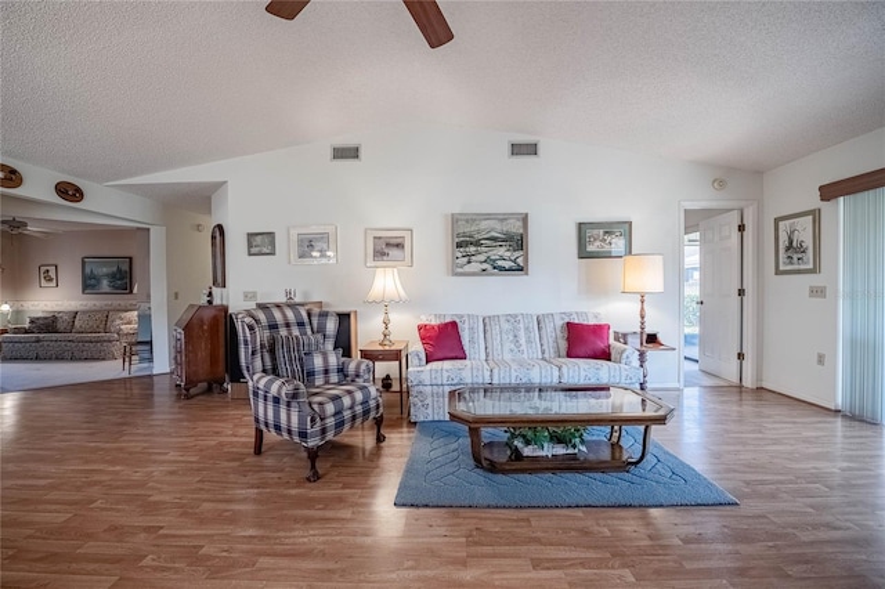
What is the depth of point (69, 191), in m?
4.547
